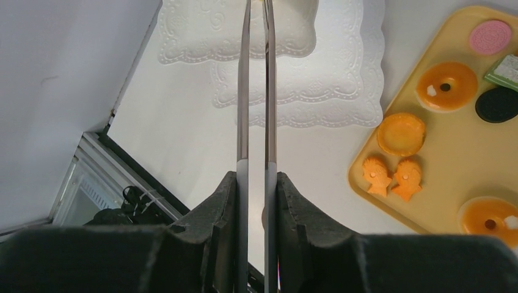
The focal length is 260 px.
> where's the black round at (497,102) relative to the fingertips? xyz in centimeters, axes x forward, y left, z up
(19.3, -31.3, 7.5)
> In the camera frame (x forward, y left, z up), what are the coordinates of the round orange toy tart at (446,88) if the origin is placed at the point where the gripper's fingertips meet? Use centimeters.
(20.3, -25.3, 9.5)
